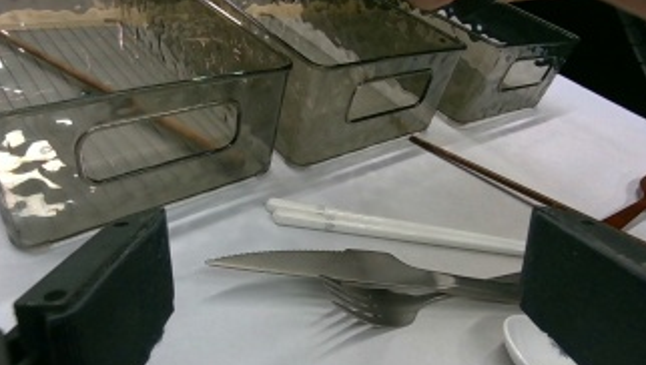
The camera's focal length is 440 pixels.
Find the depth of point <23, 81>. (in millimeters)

303 mm

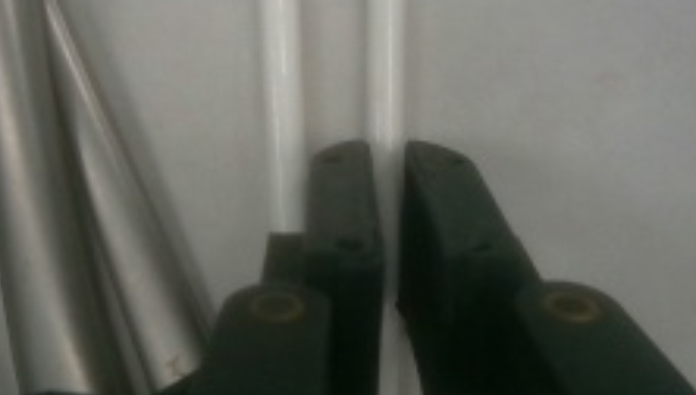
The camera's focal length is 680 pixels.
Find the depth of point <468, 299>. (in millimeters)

68 mm

